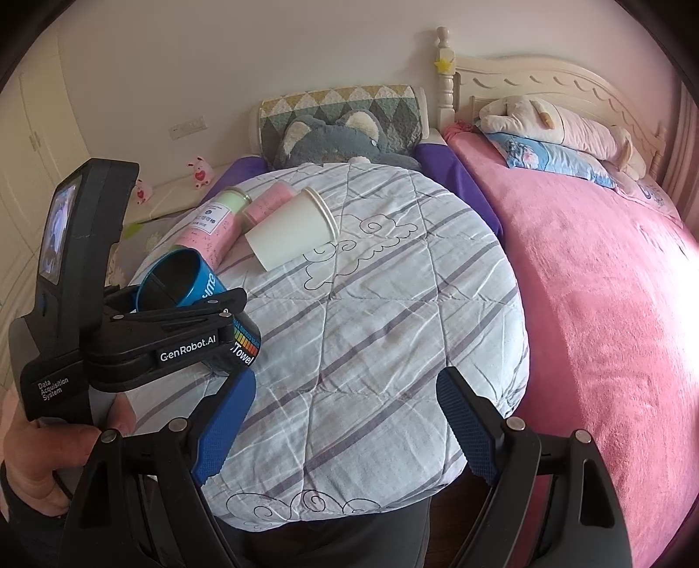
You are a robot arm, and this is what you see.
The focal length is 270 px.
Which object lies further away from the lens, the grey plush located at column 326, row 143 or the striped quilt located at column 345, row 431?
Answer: The grey plush
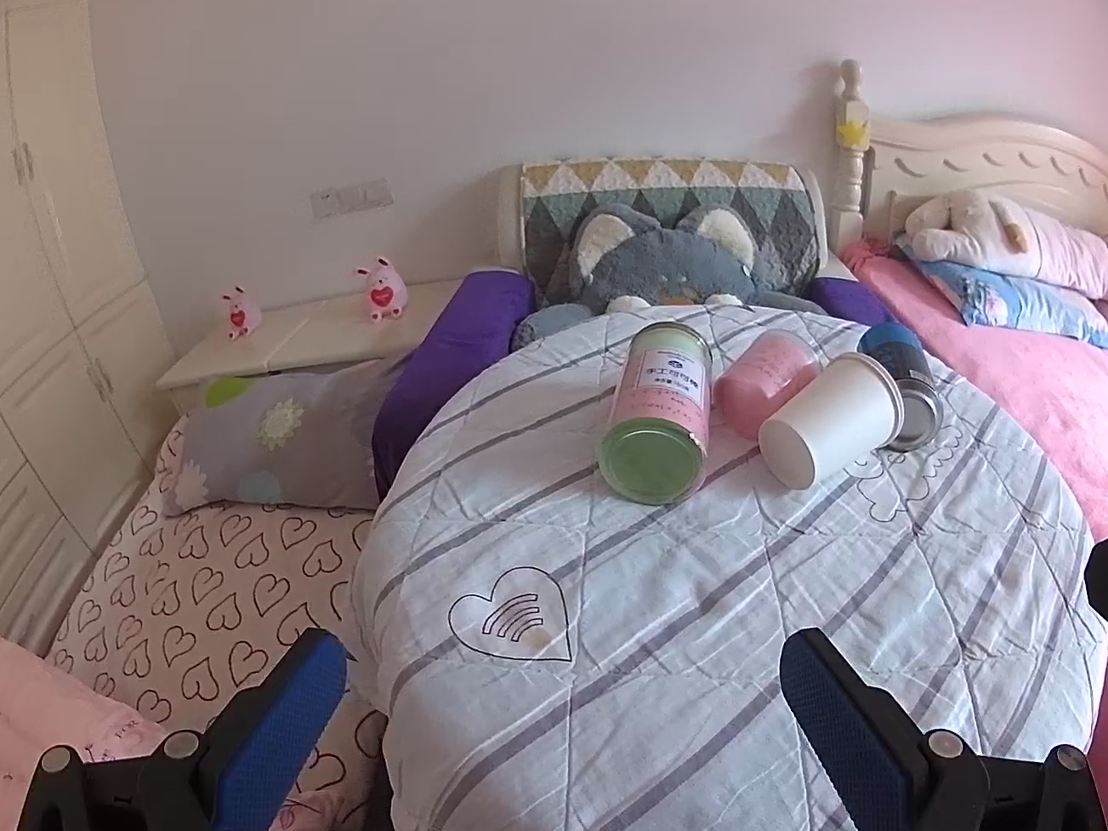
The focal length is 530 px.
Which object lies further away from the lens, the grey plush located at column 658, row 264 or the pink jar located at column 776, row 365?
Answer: The grey plush
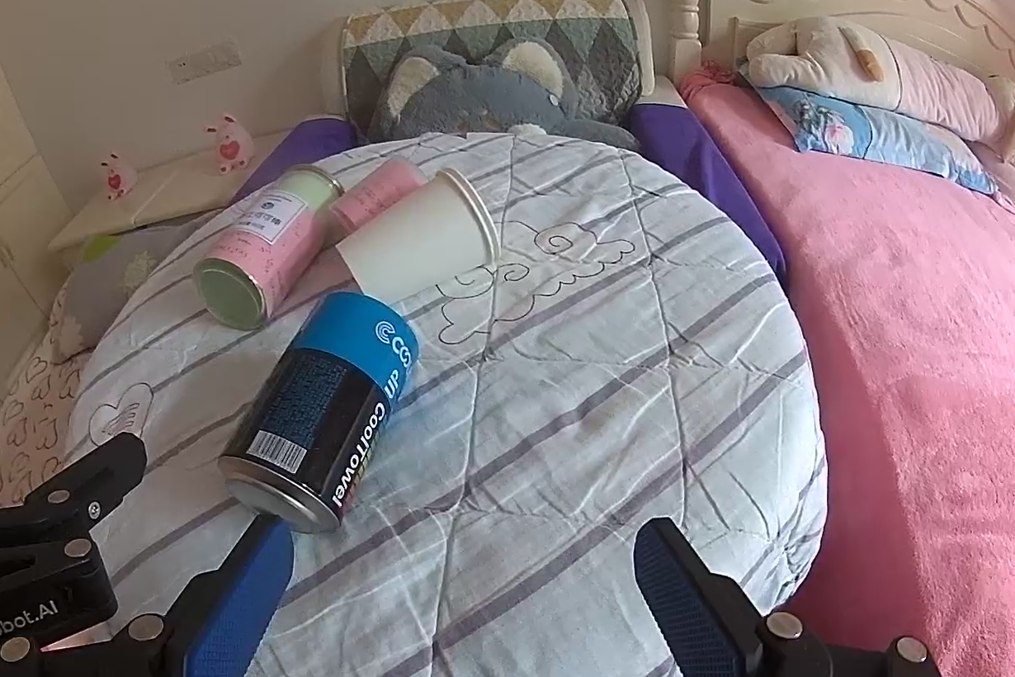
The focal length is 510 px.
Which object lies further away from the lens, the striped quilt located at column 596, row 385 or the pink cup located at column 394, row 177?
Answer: The pink cup
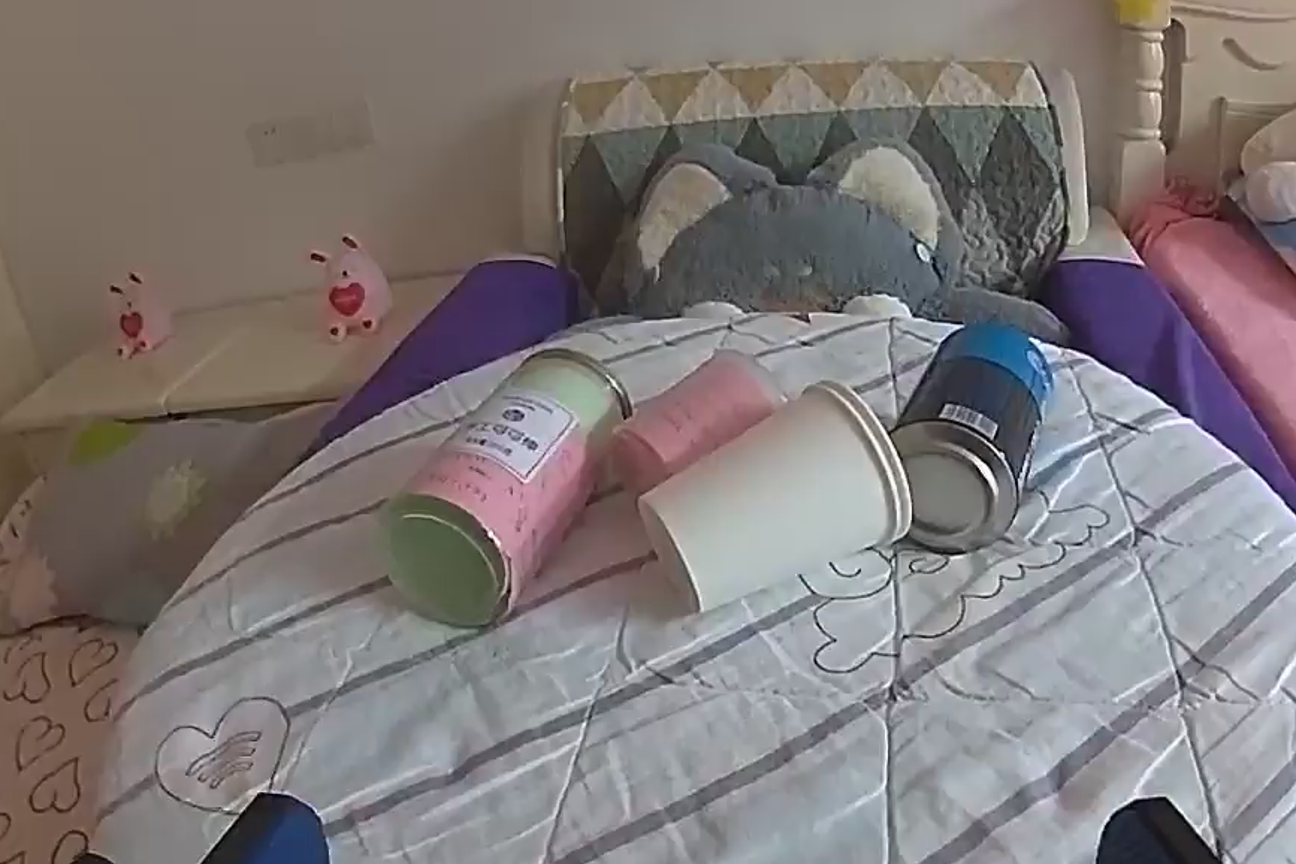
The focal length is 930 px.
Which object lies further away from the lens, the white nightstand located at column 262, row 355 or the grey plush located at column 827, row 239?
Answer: The white nightstand
